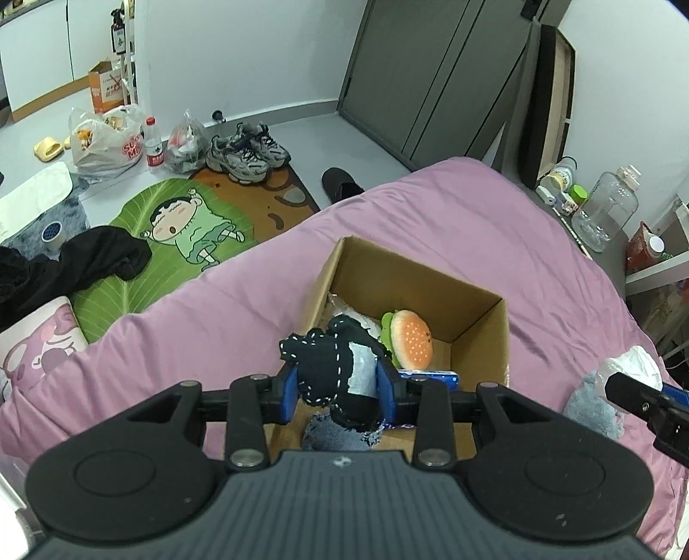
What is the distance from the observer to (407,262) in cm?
25.7

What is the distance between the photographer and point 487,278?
388mm

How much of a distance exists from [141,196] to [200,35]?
1.931 feet

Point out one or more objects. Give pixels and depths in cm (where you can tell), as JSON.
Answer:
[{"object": "box", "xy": [478, 321], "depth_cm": 28.0}, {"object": "burger", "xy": [411, 343], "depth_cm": 27.1}, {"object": "plastic bag", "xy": [353, 315]}, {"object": "black toy", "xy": [332, 366], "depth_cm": 13.5}]

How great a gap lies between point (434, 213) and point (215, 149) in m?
0.86

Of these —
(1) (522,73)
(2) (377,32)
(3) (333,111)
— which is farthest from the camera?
(3) (333,111)

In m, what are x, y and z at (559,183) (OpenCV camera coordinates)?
(0.535, -0.254, 0.626)

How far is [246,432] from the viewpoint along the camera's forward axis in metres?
0.07

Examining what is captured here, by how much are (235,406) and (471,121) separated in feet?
4.04

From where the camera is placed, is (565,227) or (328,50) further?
(328,50)

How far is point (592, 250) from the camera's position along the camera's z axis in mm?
574

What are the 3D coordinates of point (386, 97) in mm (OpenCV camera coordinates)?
(196, -834, 1229)

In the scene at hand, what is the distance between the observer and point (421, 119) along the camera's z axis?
3.808ft

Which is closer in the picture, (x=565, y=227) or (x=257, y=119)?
(x=565, y=227)

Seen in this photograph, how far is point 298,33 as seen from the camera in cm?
96.9

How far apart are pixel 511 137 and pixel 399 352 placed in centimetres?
58.4

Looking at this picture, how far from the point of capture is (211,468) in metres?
0.05

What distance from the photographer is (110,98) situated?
100.1 cm
